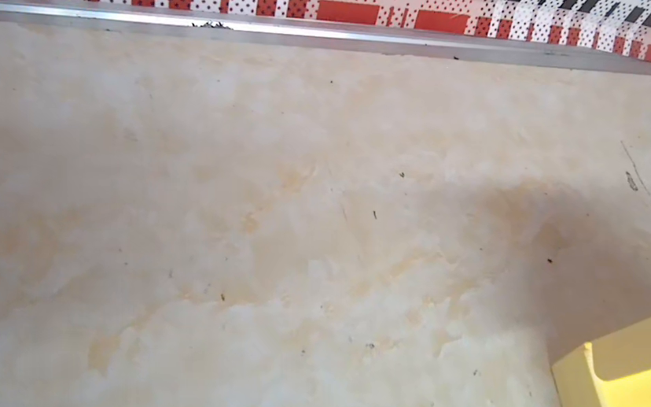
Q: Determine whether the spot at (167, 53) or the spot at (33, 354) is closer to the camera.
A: spot at (33, 354)
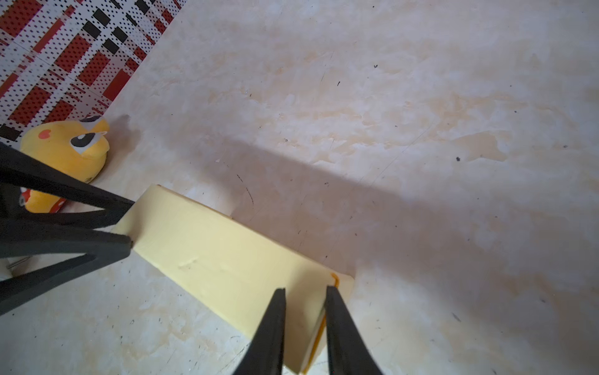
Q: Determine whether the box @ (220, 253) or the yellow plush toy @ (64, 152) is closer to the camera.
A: box
